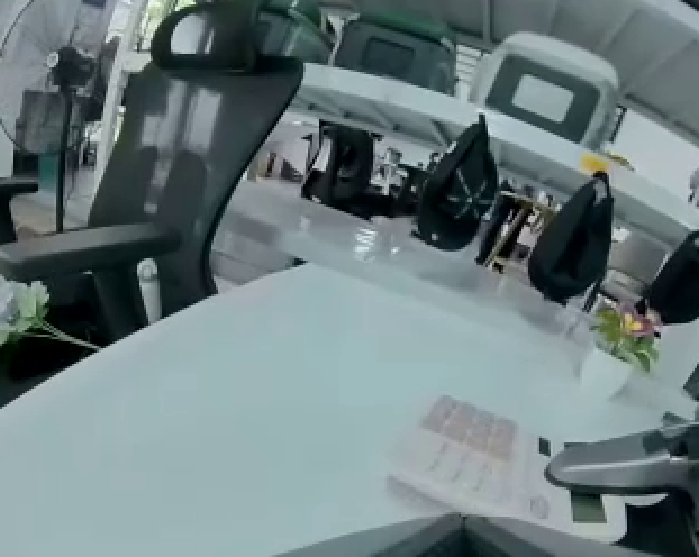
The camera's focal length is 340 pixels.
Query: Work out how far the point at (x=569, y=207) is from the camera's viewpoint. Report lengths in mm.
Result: 560 millimetres
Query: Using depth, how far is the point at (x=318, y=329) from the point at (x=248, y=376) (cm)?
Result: 12 centimetres
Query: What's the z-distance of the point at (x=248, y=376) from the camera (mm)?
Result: 291 millimetres
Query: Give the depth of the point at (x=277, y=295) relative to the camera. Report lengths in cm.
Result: 47 centimetres
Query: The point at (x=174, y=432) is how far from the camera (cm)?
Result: 22 centimetres
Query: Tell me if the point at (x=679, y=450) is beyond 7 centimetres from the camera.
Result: Yep
